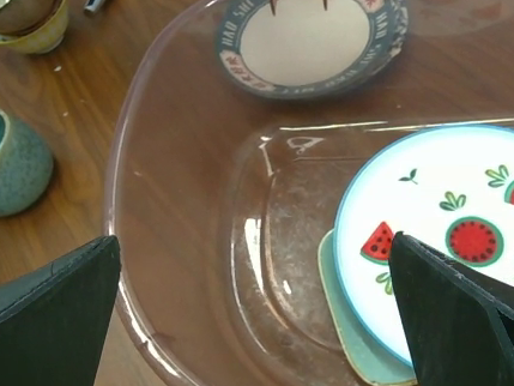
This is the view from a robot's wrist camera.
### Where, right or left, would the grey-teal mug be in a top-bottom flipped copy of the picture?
left

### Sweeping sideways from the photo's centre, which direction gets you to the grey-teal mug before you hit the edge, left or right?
left

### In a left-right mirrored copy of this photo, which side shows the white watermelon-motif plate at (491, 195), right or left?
left

